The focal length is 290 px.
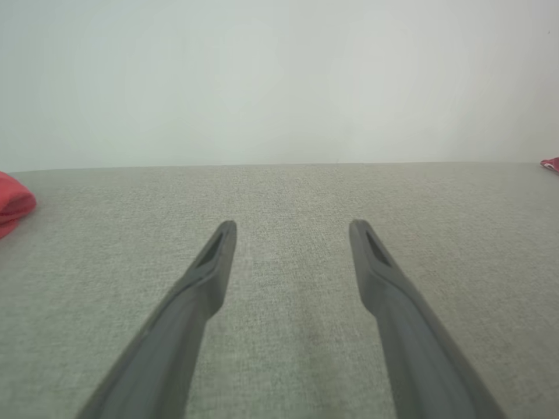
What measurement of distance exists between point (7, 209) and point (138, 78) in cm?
28.8

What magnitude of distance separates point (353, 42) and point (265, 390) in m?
0.49

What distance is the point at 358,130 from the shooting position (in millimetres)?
517

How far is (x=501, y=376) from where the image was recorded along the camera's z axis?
4.93 inches

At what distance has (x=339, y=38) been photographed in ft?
1.44

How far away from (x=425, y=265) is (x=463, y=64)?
48.1cm

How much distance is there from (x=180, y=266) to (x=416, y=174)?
0.29 m

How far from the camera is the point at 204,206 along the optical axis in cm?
24.3

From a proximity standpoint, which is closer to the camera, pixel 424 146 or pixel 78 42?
pixel 78 42

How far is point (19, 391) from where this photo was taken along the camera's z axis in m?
0.11

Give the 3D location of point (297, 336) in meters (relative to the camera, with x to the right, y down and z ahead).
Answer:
(0.010, 0.065, 0.140)

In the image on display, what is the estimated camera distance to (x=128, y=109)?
439mm

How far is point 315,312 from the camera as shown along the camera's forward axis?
15.1 centimetres

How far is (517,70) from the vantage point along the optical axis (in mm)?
506

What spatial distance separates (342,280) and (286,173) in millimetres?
174

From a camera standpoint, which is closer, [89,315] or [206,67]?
[89,315]

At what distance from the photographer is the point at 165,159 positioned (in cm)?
48.4

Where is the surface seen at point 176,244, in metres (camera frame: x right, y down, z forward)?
(-0.071, 0.024, 0.196)

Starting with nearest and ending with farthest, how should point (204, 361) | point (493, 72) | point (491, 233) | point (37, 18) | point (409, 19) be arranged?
1. point (204, 361)
2. point (491, 233)
3. point (37, 18)
4. point (409, 19)
5. point (493, 72)

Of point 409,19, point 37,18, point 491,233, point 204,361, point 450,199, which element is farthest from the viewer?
point 409,19

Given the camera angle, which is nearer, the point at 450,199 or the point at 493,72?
the point at 450,199

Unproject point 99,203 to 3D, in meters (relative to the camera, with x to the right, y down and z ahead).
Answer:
(-0.154, -0.005, 0.244)

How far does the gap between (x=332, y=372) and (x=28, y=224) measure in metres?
0.24
